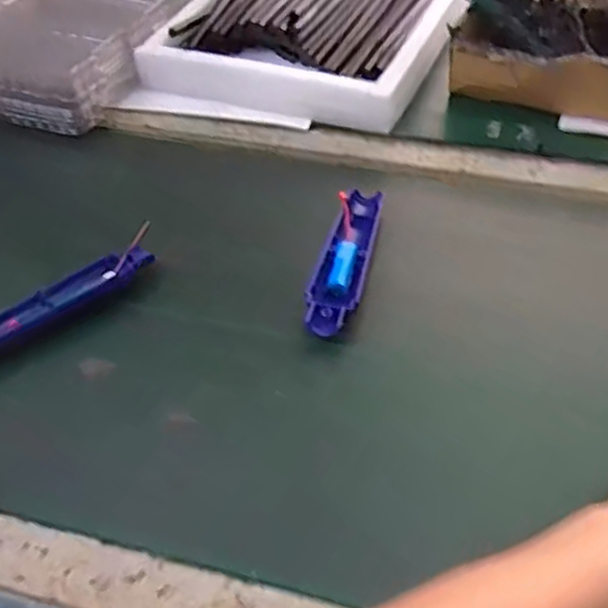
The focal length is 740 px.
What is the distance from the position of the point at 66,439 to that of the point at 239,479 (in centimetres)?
12.6

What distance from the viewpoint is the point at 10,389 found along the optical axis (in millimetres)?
552

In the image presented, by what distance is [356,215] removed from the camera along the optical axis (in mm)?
624

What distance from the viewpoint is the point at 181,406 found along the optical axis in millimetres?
536

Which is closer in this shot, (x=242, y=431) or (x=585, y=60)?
(x=242, y=431)

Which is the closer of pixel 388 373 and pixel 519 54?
pixel 388 373

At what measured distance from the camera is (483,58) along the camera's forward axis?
2.277 ft

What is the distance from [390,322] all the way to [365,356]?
0.111 feet

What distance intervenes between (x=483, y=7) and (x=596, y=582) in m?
0.600

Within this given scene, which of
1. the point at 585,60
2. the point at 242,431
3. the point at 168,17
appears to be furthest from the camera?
the point at 168,17

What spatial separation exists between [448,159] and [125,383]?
35.3 centimetres

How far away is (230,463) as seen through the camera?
0.547 m

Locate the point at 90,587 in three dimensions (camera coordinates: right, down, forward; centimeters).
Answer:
(-11.9, 15.8, 43.2)

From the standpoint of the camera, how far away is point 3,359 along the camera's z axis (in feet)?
1.814

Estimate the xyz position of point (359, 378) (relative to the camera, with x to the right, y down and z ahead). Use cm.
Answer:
(4.3, 5.7, 57.3)

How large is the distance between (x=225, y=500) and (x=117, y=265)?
0.640ft

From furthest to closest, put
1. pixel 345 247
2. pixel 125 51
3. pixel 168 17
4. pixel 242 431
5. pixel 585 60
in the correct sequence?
pixel 168 17 → pixel 125 51 → pixel 585 60 → pixel 345 247 → pixel 242 431

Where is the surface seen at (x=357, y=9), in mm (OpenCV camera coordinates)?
(61, -338, 831)

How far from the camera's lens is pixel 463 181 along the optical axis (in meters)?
0.659

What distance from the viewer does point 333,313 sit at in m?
0.538

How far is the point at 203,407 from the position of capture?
21.21 inches

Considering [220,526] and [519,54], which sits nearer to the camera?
[220,526]

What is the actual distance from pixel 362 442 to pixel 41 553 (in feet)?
0.804
